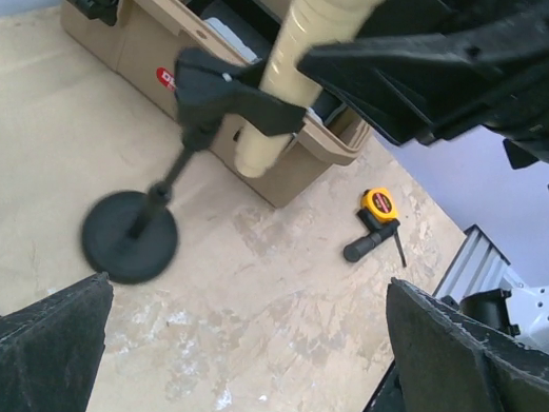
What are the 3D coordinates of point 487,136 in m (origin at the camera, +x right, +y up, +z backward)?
(0.354, 0.115, -0.753)

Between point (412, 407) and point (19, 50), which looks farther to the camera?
point (19, 50)

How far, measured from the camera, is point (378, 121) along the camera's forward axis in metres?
0.243

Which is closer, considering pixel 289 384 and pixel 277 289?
pixel 289 384

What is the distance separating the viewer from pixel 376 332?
63.4 cm

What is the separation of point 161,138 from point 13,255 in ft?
0.808

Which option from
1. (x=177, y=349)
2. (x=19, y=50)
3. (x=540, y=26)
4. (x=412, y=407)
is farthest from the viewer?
(x=19, y=50)

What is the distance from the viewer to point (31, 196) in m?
0.500

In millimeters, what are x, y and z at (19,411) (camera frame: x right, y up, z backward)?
(-53, -42, -92)

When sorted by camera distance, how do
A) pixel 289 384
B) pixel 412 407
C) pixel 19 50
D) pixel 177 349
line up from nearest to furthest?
pixel 412 407 < pixel 177 349 < pixel 289 384 < pixel 19 50

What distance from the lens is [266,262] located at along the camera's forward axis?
23.84 inches

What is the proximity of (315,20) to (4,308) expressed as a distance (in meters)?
0.404

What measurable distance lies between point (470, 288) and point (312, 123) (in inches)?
17.54

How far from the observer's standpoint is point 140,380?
46.0 centimetres

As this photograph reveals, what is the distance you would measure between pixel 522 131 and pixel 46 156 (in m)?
0.494

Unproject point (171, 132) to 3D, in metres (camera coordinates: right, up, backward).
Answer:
(-0.146, 0.104, -0.640)

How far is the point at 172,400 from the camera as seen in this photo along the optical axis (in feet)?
1.523

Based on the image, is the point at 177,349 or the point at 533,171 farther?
the point at 533,171

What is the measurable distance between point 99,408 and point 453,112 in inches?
16.04

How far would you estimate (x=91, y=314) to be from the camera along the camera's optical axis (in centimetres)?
12.9

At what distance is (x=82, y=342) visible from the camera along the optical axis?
4.81 inches

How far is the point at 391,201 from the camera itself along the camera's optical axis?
76.0 centimetres

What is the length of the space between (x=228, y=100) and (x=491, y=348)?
19.4cm
